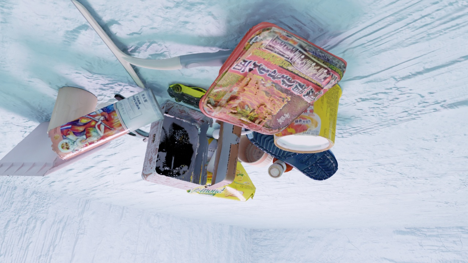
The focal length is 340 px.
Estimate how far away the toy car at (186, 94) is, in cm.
68.1
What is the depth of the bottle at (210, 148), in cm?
94.6
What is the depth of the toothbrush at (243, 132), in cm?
78.2
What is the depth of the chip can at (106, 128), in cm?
68.2
